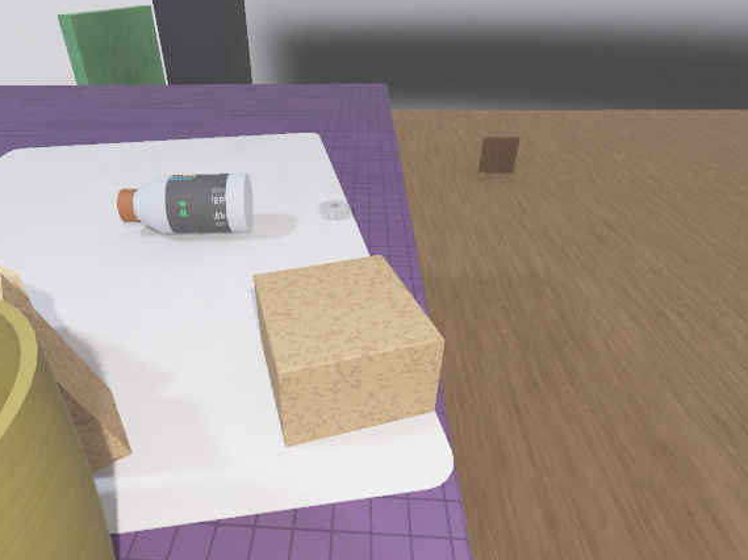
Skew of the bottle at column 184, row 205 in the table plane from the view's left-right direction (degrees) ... 6°
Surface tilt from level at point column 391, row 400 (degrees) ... 90°
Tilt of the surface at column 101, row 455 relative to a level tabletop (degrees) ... 90°
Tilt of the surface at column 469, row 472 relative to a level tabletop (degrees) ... 0°
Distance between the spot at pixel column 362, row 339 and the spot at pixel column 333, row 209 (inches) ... 9 inches
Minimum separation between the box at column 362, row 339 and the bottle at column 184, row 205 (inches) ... 5 inches
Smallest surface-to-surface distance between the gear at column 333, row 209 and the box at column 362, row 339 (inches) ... 6 inches
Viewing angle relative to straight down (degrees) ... 57°
